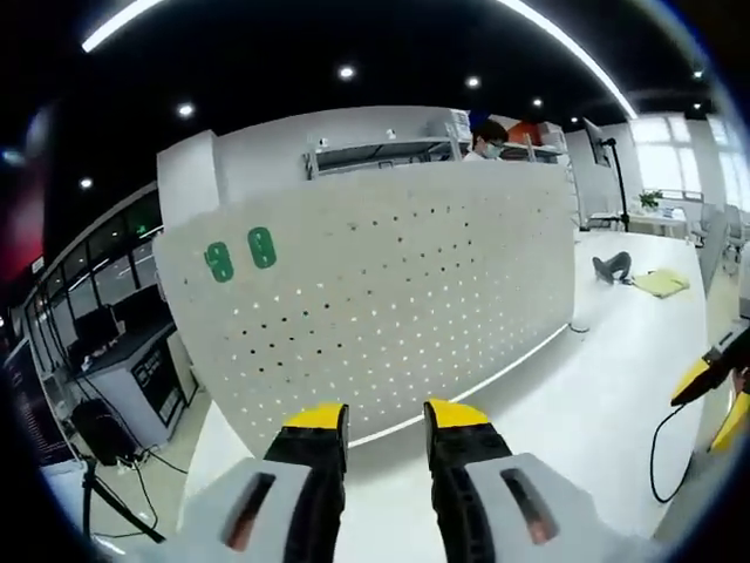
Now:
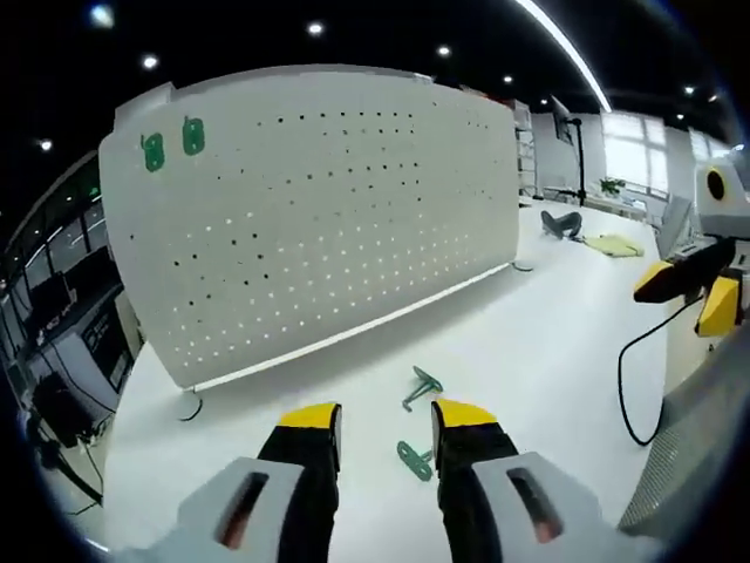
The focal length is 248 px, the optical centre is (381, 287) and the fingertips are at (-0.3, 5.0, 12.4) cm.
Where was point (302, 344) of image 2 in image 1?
[374, 422]
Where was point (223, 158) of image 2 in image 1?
[290, 266]
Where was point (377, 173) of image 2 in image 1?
[432, 258]
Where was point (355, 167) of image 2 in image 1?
[409, 256]
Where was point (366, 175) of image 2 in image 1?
[420, 262]
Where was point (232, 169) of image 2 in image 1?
[299, 276]
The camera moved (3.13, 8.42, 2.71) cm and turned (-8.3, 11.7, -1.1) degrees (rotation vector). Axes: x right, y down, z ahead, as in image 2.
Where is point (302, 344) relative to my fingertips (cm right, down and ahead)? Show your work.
Match in image 1: (374, 422)
Lens distortion: too large to triangulate
Depth ≈ 32.8 cm
Right of the camera ≈ -10.9 cm
Down from the camera ≈ 7.9 cm
From the fingertips = (right, down, depth) - fingertips = (-10.9, 7.9, 32.8) - (-0.3, 5.0, 12.4) = (-10.6, 2.9, 20.4) cm
If I closed now, would that point be between the fingertips? no
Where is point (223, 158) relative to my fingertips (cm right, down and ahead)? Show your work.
Match in image 1: (290, 266)
Lens distortion: too large to triangulate
Depth ≈ 20.1 cm
Right of the camera ≈ -17.1 cm
Down from the camera ≈ -13.9 cm
From the fingertips = (right, down, depth) - fingertips = (-17.1, -13.9, 20.1) - (-0.3, 5.0, 12.4) = (-16.8, -18.9, 7.7) cm
If I closed now, would that point be between the fingertips? no
